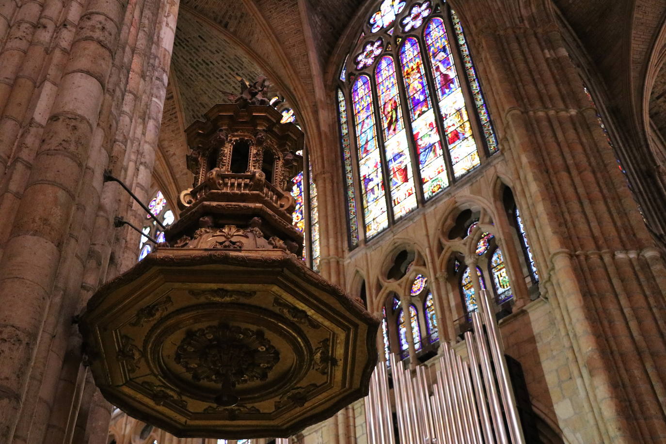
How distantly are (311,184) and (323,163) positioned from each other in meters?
1.18

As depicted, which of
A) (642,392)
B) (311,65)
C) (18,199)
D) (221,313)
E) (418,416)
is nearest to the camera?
(18,199)

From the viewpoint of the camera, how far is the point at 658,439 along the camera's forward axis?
764 cm

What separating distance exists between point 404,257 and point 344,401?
732 cm

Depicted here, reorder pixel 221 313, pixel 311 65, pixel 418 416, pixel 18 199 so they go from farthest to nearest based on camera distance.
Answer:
pixel 311 65 → pixel 418 416 → pixel 221 313 → pixel 18 199

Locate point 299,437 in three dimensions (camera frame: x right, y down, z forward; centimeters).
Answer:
(-54, 349, 1194)

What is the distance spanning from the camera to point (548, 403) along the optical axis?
9219 millimetres

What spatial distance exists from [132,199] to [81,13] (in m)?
1.91

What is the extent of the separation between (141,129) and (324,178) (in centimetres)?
846

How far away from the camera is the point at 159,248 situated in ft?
15.4

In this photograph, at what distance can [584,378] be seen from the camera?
8.52m

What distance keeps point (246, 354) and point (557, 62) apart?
9055 millimetres

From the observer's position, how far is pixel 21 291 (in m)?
3.67

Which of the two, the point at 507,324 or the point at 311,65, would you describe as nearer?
the point at 507,324

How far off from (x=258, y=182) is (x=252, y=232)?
0.56 m

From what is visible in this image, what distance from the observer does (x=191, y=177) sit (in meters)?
18.5

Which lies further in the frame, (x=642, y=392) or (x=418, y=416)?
(x=418, y=416)

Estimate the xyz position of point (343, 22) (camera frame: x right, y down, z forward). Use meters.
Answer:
(0.26, -4.89, 18.08)

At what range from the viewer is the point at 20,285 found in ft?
12.1

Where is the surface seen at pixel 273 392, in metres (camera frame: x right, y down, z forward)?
(-0.45, 1.28, 5.56)

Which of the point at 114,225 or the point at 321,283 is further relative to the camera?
the point at 114,225

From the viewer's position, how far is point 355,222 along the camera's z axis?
14.3 meters

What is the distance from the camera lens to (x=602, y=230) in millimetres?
9695
